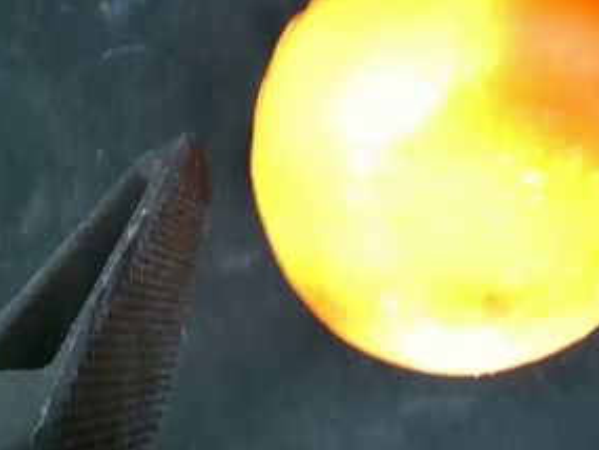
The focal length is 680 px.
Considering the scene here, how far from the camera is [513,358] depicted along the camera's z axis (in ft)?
0.352

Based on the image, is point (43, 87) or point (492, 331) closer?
point (492, 331)

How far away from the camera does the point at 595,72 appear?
0.088 m

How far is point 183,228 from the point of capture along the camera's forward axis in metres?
0.115

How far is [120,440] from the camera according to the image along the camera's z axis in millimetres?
92

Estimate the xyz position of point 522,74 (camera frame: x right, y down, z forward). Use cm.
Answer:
(3.0, -2.0, 8.6)

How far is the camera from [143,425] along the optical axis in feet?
0.329

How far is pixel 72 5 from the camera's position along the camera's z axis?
0.445 feet

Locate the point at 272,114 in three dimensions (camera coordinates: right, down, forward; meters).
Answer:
(-0.004, -0.016, 0.102)

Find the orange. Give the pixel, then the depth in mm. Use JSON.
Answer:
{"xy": [469, 156], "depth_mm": 88}

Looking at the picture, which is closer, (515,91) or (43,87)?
(515,91)

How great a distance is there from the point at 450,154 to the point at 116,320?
0.048 meters

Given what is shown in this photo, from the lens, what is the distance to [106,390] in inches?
3.50

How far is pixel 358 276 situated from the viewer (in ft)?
0.330

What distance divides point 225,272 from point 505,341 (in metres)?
0.079

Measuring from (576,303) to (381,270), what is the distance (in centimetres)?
3.1
